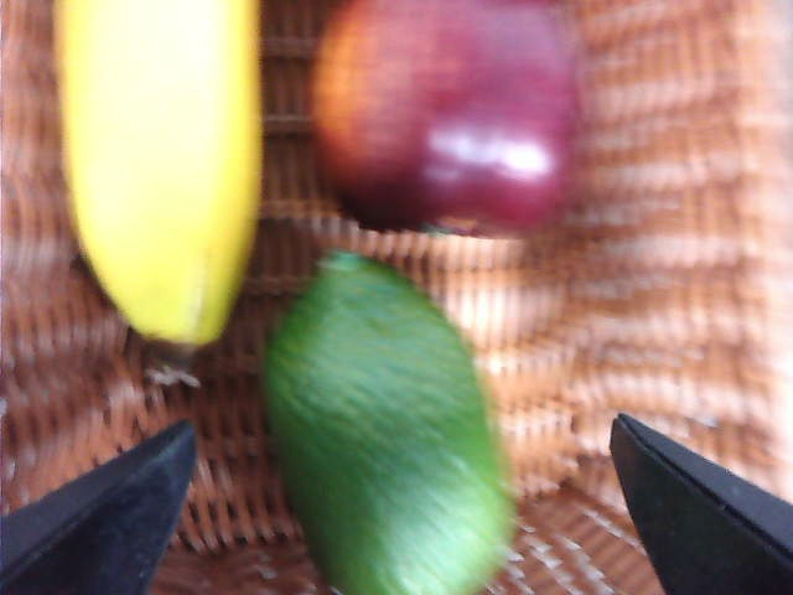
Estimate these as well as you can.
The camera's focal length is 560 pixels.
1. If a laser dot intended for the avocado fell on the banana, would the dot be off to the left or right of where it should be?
left
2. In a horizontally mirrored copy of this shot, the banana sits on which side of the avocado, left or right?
right
